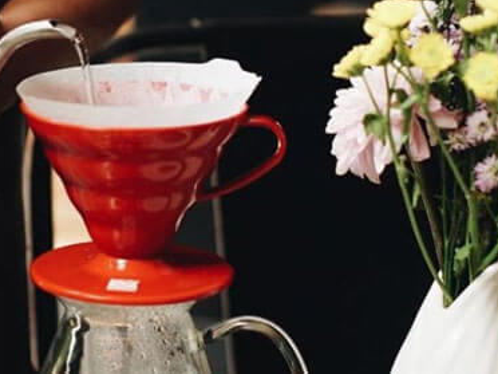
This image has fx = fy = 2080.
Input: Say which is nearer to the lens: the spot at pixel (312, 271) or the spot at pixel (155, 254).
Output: The spot at pixel (155, 254) is closest.
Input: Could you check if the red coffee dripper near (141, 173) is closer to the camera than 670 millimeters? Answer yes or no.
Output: No.
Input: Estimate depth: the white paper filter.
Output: 1088 millimeters or so.
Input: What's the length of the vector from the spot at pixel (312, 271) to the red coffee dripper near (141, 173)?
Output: I'd say 637 millimeters.
